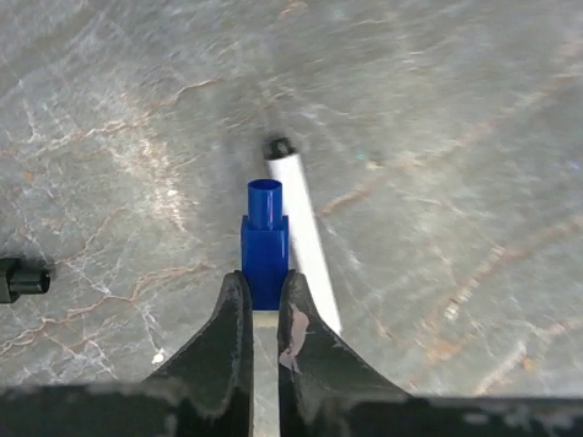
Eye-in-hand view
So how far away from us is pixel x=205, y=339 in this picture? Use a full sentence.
Along the camera's viewing axis, pixel x=205, y=339 is 96 millimetres out.
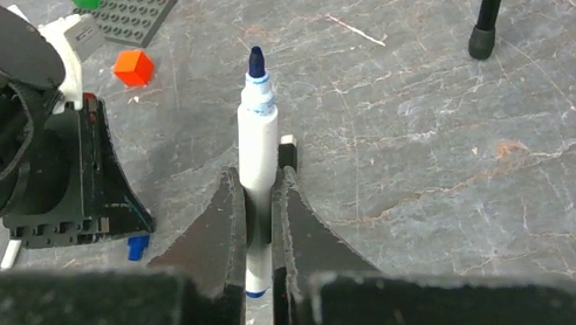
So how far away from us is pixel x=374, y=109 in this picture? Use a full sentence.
Along the camera's viewing axis, pixel x=374, y=109 is 402 millimetres out.
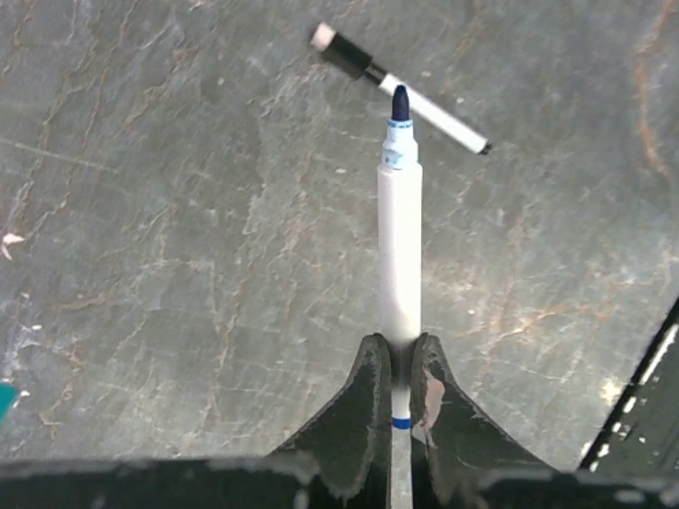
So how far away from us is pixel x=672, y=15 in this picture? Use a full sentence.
Along the camera's viewing axis, pixel x=672, y=15 is 357 millimetres out.
